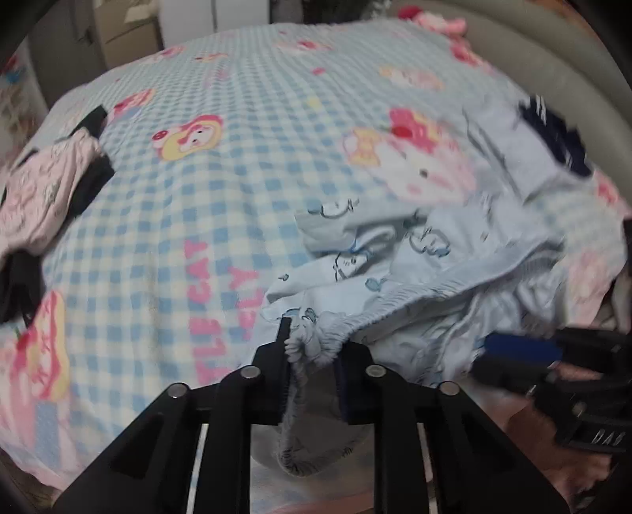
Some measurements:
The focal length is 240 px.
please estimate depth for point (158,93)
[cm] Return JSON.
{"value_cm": 38.0}
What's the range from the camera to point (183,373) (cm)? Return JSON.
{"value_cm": 14.0}
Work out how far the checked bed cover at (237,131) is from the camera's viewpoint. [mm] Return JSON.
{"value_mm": 272}
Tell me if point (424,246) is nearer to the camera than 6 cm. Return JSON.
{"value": false}
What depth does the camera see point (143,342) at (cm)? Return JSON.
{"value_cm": 14.5}
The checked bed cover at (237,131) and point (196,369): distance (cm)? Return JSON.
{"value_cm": 27.5}
